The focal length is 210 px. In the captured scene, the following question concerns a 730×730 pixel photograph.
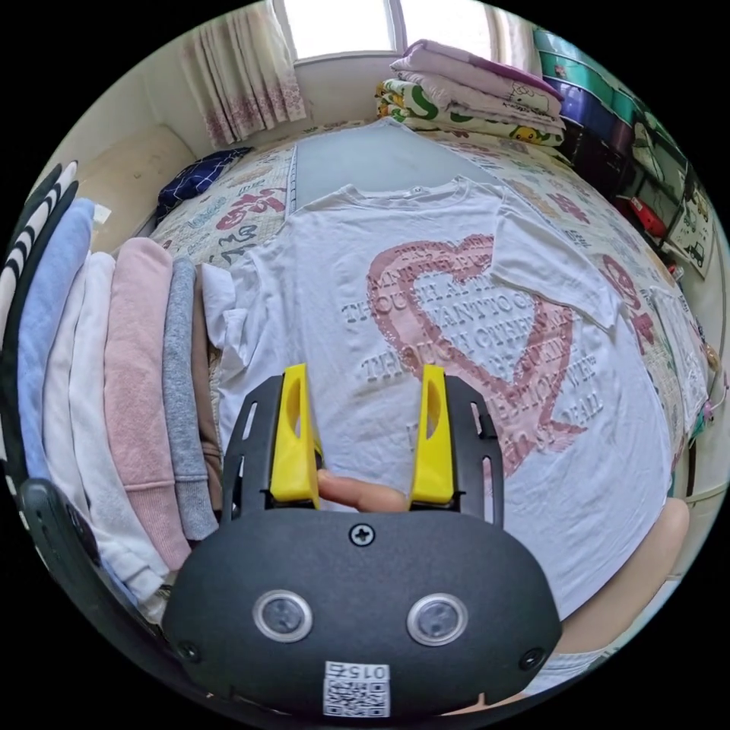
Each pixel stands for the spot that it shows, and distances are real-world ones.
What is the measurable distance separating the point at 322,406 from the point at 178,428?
0.305 metres

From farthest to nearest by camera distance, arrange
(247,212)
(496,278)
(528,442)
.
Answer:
(247,212) > (496,278) > (528,442)

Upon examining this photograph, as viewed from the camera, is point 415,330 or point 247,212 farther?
point 247,212

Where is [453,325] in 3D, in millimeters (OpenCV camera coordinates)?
(185, -106, 419)

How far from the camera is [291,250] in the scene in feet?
1.814

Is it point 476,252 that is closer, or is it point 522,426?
point 522,426

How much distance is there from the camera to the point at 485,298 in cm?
43.5

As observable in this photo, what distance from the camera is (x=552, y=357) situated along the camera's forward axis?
370mm

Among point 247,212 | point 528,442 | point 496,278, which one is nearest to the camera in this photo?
point 528,442

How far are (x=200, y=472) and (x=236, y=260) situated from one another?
0.692 m

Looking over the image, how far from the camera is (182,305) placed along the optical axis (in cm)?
40.5

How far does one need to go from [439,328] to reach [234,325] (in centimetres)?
47.3

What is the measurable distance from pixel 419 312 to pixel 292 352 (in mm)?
288

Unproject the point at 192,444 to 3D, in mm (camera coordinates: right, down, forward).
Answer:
(-357, 142, 336)

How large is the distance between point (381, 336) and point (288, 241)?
1.537 feet

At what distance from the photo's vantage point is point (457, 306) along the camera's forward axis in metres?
0.434

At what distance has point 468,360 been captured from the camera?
39.0cm

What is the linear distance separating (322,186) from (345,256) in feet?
1.917

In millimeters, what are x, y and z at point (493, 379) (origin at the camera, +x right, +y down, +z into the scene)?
(251, 7, 371)

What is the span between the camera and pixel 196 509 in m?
0.298

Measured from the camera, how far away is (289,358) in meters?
0.441

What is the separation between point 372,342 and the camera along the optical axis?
423mm
